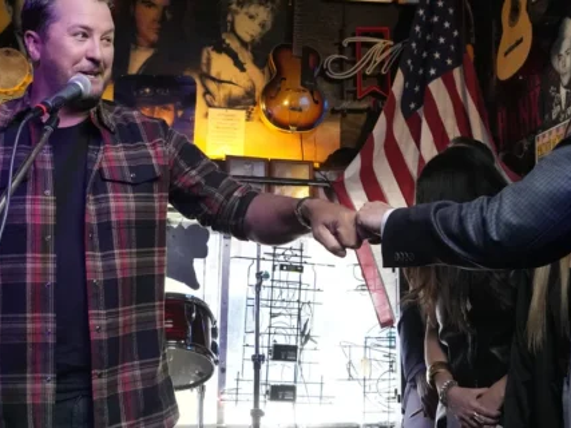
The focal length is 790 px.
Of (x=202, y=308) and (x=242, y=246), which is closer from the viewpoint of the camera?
(x=202, y=308)

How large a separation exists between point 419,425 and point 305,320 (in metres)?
2.16

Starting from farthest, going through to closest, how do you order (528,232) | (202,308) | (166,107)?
(166,107) → (202,308) → (528,232)

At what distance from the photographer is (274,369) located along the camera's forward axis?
21.6 ft

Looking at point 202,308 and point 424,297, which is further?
point 202,308

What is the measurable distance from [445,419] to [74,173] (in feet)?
7.63

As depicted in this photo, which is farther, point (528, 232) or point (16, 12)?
point (16, 12)

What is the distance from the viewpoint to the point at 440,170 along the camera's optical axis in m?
4.87

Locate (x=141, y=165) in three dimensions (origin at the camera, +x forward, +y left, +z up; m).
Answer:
(2.03, 0.37, 0.12)

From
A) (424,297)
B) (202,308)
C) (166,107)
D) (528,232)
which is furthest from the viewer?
(166,107)

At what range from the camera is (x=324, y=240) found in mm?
2049

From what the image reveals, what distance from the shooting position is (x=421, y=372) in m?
4.24

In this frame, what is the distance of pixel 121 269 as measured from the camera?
1907mm

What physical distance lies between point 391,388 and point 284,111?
2.47 metres

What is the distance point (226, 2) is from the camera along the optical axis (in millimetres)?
6605

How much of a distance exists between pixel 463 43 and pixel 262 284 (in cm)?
250

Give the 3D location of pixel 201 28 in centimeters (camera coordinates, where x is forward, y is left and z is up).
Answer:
(652, 69, 152)

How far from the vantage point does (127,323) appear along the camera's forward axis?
6.18ft

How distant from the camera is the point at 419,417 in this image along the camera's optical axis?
4.60m

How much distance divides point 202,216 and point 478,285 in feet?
6.32

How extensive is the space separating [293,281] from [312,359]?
66 centimetres

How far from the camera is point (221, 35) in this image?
6.55 m

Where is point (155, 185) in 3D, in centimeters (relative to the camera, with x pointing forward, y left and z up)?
(203, 33, 7)
